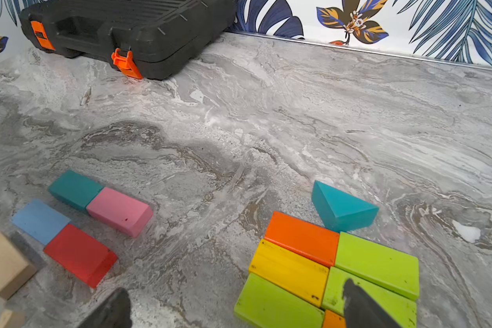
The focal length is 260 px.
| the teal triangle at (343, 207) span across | 34 mm |
